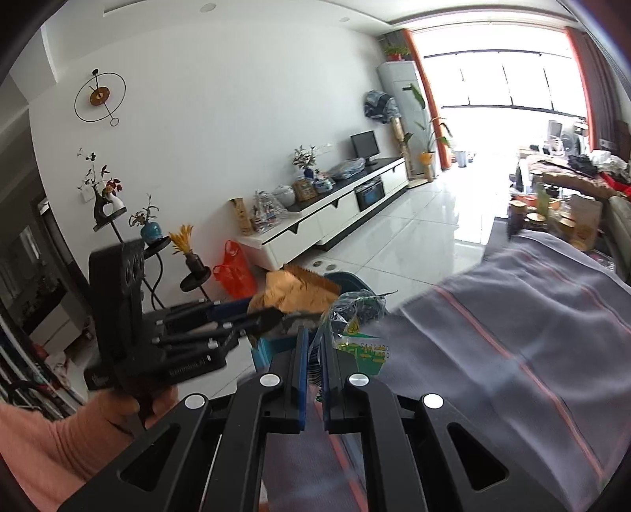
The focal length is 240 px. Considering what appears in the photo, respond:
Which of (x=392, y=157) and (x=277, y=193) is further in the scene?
(x=392, y=157)

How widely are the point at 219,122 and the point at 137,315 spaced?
1862mm

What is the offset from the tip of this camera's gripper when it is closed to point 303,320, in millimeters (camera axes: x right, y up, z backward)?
(-8, -6, -75)

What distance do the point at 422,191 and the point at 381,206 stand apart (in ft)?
2.229

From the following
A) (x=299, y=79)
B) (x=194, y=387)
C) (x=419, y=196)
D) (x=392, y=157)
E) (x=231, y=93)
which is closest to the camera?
(x=194, y=387)

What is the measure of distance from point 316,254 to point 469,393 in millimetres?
1843

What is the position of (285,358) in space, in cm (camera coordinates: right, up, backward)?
(-1.1, -3.6, -9.6)

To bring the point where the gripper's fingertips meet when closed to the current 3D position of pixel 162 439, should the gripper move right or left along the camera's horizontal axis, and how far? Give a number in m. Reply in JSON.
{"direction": "left", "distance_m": 0.046}

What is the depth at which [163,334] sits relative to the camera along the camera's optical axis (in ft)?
0.562

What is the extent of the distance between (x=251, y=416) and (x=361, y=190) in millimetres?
2175

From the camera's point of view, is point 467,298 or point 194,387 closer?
point 467,298

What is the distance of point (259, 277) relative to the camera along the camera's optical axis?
1.841 m

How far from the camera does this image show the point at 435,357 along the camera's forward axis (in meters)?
0.177

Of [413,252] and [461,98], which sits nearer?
[413,252]

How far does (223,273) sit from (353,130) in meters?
2.054

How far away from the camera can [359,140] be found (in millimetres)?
2327

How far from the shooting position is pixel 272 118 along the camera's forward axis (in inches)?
69.01

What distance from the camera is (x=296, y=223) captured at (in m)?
1.710

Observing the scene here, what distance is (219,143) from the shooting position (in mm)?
1539

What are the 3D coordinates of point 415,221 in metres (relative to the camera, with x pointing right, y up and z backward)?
(0.905, 0.436, -1.967)

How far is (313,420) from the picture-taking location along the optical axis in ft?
0.545

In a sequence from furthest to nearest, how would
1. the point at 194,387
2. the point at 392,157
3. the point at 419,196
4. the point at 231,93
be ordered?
the point at 392,157
the point at 419,196
the point at 231,93
the point at 194,387

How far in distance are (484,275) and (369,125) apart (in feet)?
9.604

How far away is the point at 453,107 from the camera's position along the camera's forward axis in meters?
3.105

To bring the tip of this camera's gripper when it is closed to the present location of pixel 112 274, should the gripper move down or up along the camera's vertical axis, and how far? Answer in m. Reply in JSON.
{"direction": "up", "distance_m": 0.034}

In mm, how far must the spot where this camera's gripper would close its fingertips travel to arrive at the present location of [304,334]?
18

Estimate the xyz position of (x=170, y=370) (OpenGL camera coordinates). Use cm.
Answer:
(-9.1, -6.4, -12.8)
